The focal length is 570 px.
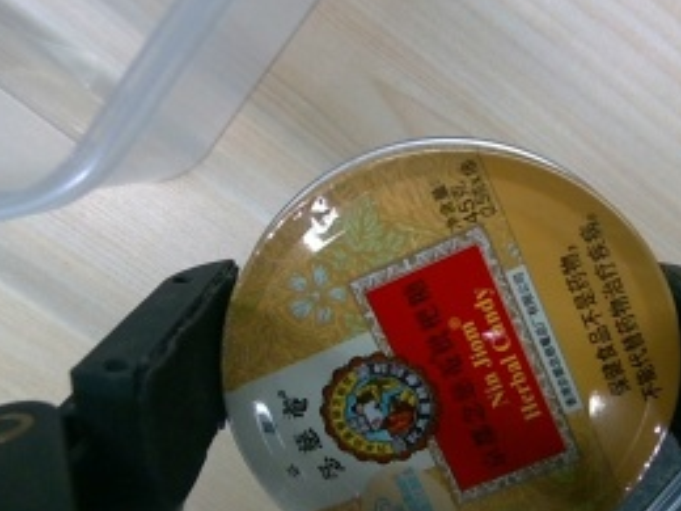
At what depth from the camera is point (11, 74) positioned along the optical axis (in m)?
0.223

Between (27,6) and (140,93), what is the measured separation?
0.049 meters

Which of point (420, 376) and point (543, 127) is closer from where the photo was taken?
point (420, 376)

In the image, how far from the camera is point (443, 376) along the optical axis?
0.242ft

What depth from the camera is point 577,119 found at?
0.217 metres

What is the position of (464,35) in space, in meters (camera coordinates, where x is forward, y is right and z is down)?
(0.214, 0.048, -0.084)

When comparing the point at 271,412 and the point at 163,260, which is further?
the point at 163,260

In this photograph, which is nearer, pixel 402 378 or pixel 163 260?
pixel 402 378

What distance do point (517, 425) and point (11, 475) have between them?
5.8cm

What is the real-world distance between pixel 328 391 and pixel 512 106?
0.175 meters

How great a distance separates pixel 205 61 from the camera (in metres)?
0.219

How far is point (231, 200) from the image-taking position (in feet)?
0.744

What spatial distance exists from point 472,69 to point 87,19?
145 millimetres

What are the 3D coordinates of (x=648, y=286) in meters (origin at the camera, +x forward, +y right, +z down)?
(0.069, 0.039, 0.004)

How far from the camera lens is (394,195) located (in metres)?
0.070

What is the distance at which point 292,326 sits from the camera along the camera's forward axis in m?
0.075

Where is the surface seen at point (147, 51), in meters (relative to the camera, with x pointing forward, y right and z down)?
(0.220, -0.071, -0.076)

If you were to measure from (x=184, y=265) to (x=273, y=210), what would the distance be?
0.042 meters

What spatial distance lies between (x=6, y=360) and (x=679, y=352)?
24.7 centimetres

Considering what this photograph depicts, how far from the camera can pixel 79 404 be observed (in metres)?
0.066

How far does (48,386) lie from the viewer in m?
0.241
